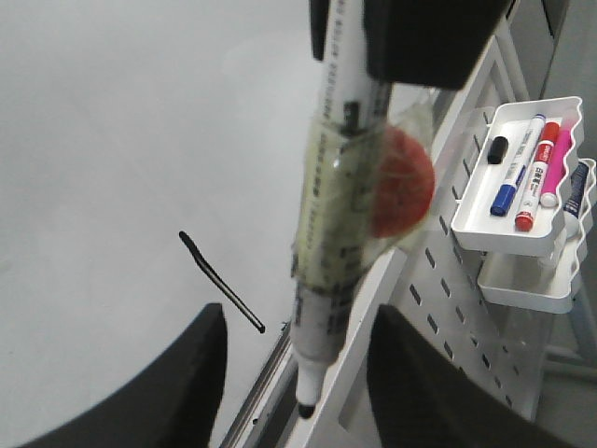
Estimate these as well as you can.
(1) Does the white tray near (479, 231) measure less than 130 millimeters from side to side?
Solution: yes
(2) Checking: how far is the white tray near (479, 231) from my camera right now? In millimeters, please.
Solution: roughly 429 millimeters
